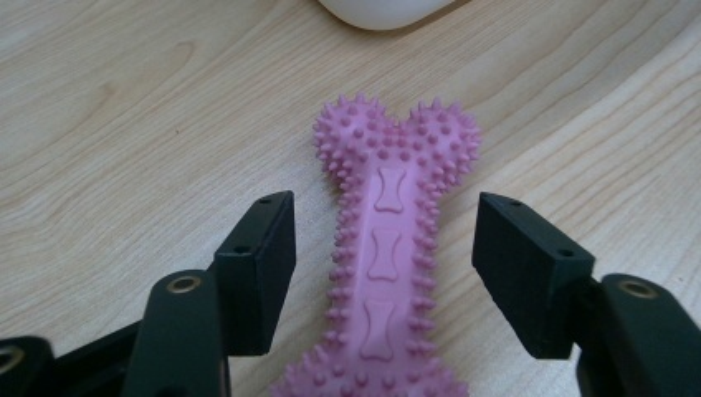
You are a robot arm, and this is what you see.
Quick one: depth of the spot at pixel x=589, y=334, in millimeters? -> Approximately 65 millimeters
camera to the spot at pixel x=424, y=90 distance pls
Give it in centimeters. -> Approximately 15.7 centimeters
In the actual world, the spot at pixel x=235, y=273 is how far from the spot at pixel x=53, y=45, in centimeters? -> Approximately 18.2 centimeters
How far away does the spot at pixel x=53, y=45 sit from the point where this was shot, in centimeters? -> Approximately 17.3 centimeters
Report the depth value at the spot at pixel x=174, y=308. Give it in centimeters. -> Approximately 6.1 centimeters
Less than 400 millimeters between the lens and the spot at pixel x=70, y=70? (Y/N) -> Y
